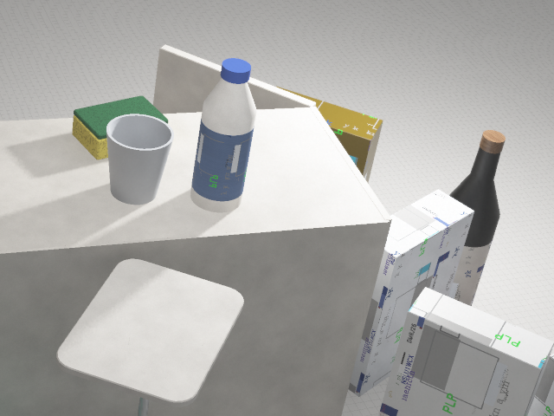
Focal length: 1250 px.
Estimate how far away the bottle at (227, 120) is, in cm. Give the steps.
Physical size ≈ 17.0 cm
Endpoints: (212, 211), (238, 59)
Size in pixels = √((238 - 212)² + (211 - 59)²) = 154 px
Depth = focal length × physical size / size in pixels = 1250 × 17.0 / 154 = 138.0 cm
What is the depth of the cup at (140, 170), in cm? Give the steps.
Physical size ≈ 9.6 cm
Endpoints: (140, 114), (140, 204)
Size in pixels = 204 - 114 = 90 px
Depth = focal length × physical size / size in pixels = 1250 × 9.6 / 90 = 133.3 cm
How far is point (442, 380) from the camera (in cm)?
142.1
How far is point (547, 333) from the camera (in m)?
1.79
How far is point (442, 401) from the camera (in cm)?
143.5
